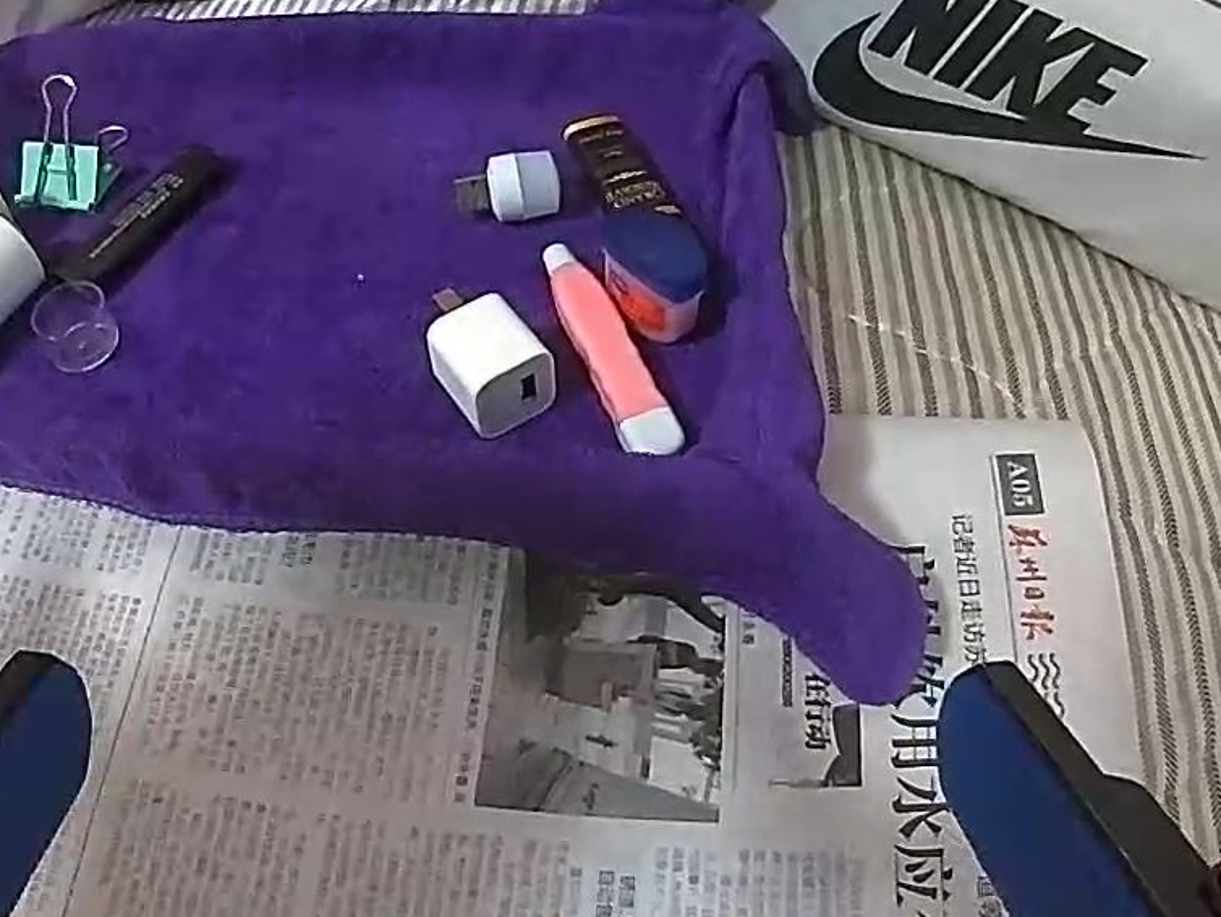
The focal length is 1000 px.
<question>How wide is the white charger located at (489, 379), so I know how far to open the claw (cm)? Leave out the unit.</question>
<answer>3.1</answer>
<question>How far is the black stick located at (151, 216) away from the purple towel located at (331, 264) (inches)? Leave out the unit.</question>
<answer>2.9</answer>
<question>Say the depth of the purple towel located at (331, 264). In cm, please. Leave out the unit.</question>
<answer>33.9</answer>
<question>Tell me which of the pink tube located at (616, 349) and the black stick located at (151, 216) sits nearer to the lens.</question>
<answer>pink tube</answer>
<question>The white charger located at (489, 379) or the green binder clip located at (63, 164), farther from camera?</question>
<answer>green binder clip</answer>
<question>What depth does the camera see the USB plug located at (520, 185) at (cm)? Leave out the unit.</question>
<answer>33.2</answer>
